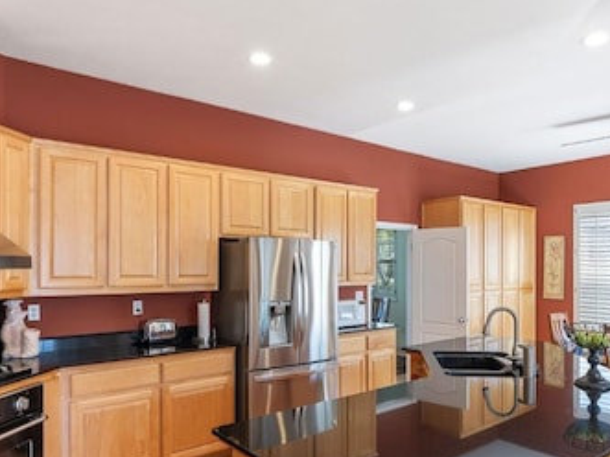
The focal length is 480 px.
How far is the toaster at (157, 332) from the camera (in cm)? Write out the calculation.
Opposite edges: (141, 330), (176, 330)
Actual span ≈ 26.7 cm
Span in pixels = 176 - 141 = 35 px
Depth = focal length * actual span / span in pixels = 480 * 26.7 / 35 = 366.2 cm
